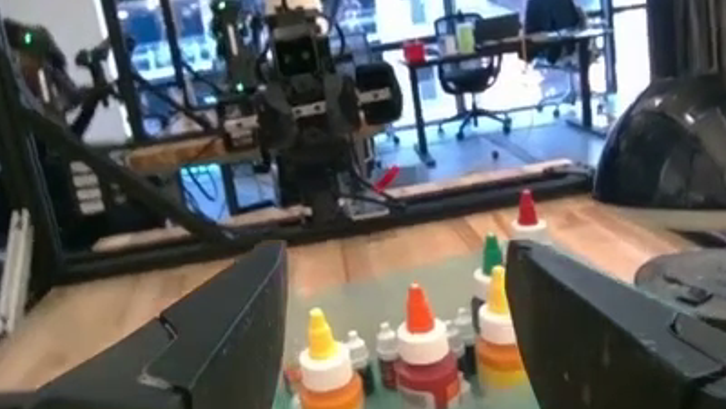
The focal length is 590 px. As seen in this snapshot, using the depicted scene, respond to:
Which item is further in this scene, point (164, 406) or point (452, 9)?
point (452, 9)

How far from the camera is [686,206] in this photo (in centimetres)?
33.6

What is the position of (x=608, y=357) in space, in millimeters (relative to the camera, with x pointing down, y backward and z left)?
(20, -79, -32)

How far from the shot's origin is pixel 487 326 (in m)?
0.335

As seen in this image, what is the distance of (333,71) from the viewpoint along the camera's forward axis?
23.48 inches

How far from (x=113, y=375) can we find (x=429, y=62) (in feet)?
13.626

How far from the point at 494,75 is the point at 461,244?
3679 mm

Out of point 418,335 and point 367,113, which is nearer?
point 418,335

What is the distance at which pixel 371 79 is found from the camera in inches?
23.96

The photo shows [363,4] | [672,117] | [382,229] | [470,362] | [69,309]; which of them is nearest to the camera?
[672,117]

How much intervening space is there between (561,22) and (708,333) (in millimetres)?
4546

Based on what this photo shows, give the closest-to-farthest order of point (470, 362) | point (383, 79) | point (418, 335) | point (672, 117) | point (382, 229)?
point (418, 335), point (672, 117), point (470, 362), point (383, 79), point (382, 229)

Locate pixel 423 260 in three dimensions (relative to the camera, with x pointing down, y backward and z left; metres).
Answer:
(0.062, -0.665, -0.067)

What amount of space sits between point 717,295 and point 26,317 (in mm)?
697

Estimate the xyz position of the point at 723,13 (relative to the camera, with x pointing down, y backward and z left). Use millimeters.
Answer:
(-110, -335, -207)

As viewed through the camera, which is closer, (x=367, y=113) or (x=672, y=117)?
(x=672, y=117)

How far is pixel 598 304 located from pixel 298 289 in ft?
1.871

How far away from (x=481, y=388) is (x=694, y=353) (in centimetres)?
30.2

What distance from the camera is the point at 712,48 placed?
338mm

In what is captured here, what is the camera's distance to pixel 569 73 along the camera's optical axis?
4.253 metres

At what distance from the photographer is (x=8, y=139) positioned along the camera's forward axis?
27.42 inches

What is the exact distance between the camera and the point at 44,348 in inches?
23.27

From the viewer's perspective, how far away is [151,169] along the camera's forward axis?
168.6 cm
